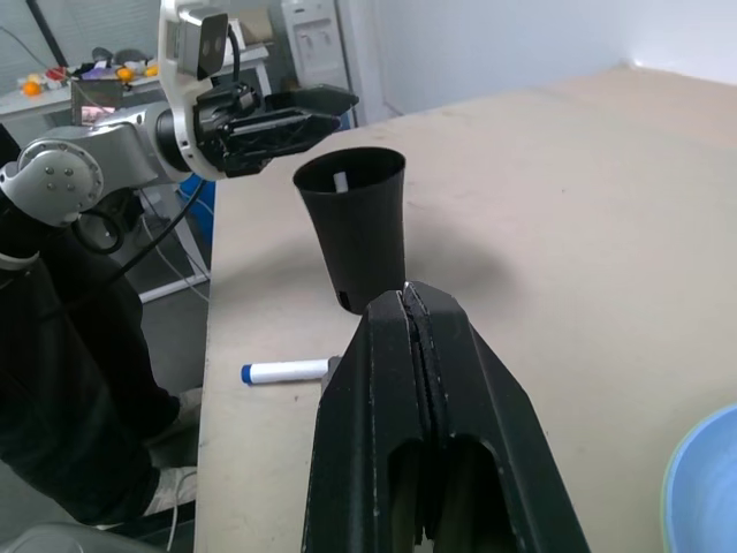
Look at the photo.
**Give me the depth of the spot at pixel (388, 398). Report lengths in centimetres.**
The depth is 6.3 centimetres.

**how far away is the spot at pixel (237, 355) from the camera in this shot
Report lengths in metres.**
Approximately 0.361 metres.

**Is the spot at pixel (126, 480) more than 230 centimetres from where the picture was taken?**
No

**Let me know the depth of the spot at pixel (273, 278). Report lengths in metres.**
The camera is 0.442 metres from the spot at pixel (273, 278).

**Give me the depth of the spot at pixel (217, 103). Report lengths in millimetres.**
Its depth is about 325 millimetres.

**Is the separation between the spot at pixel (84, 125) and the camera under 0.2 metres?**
No

